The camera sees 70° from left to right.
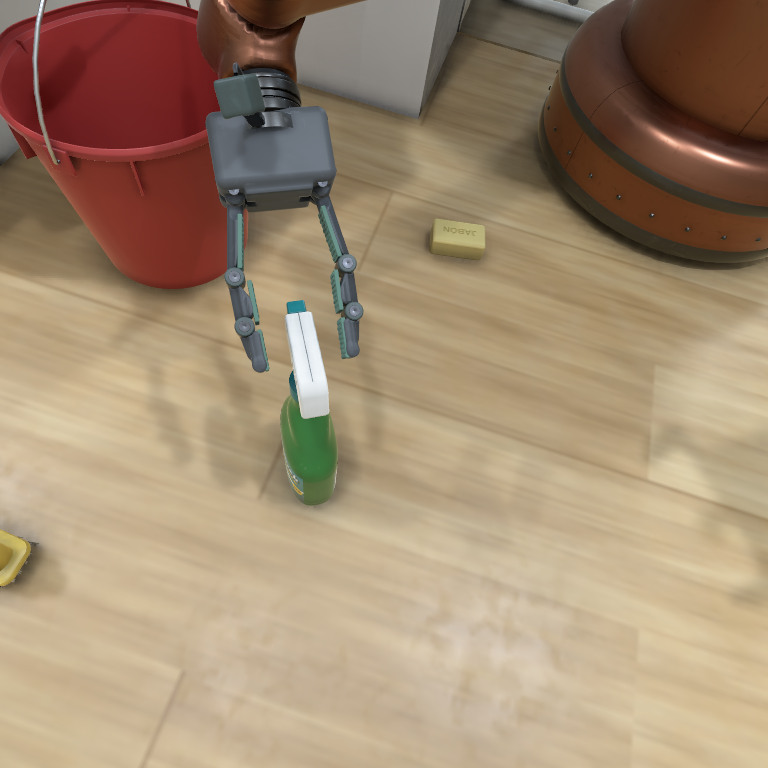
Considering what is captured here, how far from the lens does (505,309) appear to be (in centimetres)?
83.7

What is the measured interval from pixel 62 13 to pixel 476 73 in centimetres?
77.3

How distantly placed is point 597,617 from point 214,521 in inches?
18.19

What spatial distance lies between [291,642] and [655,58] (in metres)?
0.926

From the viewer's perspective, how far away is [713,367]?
32.62 inches

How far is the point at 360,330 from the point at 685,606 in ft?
1.780

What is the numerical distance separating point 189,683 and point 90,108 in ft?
2.370

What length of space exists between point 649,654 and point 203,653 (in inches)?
19.57

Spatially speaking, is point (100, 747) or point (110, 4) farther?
point (110, 4)

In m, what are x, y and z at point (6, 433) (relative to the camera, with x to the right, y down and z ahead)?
(-0.458, 0.060, 0.659)

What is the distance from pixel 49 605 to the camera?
1.893 feet

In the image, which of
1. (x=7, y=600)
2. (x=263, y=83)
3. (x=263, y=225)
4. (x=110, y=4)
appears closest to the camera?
(x=263, y=83)

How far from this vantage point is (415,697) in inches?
22.63

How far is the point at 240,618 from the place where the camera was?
592 millimetres

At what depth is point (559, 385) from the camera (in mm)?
782

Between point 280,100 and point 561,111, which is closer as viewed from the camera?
point 280,100

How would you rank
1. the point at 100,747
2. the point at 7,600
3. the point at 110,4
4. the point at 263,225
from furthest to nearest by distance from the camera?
1. the point at 263,225
2. the point at 110,4
3. the point at 7,600
4. the point at 100,747

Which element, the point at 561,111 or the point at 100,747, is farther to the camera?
the point at 561,111

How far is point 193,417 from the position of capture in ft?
2.282

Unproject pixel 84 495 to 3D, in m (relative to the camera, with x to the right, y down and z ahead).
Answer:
(-0.350, 0.130, 0.635)

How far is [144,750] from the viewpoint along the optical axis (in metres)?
0.527

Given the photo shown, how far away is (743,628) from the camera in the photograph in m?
0.647

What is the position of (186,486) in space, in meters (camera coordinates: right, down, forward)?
(-0.237, 0.123, 0.653)
